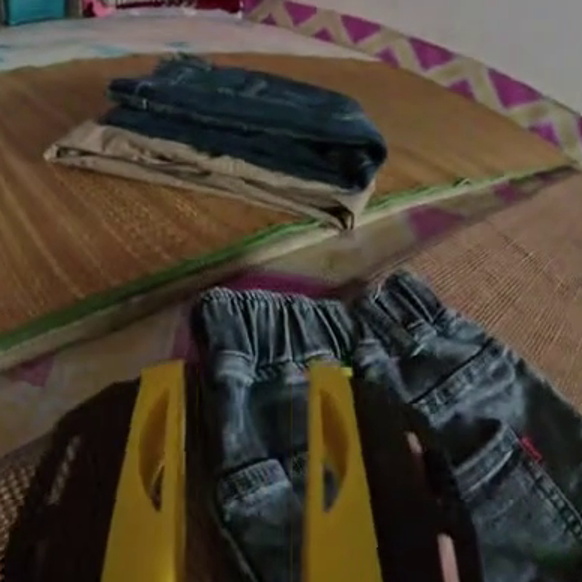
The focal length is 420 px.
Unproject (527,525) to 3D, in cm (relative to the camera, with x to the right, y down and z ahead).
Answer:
(23.6, 21.4, 33.5)

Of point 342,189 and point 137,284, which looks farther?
point 342,189

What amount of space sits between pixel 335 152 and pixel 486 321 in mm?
349

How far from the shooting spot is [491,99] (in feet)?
6.091

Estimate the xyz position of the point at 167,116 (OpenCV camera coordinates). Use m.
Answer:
(-0.204, -0.304, 0.685)

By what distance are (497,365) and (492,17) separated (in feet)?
6.679

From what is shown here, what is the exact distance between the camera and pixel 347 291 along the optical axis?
0.561 meters

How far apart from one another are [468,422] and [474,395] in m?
0.035

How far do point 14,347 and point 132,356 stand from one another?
123 millimetres

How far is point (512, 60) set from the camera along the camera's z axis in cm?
174.4

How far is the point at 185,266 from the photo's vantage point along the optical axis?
19.97 inches

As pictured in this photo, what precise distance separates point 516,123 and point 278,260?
69.87 inches

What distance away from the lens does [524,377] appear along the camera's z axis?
1.497 feet

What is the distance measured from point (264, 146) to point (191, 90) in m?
0.178

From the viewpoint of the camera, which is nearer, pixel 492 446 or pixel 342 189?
pixel 492 446

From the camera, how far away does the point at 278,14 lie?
2435mm

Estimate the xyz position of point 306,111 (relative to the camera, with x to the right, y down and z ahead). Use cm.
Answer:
(3.0, -30.6, 70.2)

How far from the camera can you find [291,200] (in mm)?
652

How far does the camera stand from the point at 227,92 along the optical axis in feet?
2.346

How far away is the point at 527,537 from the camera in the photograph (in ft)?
1.071
